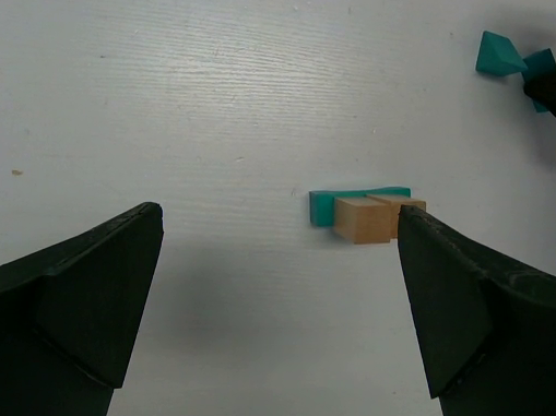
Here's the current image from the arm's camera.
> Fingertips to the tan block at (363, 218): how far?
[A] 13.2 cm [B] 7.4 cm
A
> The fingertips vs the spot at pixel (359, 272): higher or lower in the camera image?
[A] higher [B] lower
A
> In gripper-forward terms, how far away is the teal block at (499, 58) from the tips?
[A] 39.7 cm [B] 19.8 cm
B
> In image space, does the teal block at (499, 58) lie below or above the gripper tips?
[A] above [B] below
A
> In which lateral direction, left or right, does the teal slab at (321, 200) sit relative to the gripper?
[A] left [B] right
B
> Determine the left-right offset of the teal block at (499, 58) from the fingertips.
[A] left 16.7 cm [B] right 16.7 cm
B
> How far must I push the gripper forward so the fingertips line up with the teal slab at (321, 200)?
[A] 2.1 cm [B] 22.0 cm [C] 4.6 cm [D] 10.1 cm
D
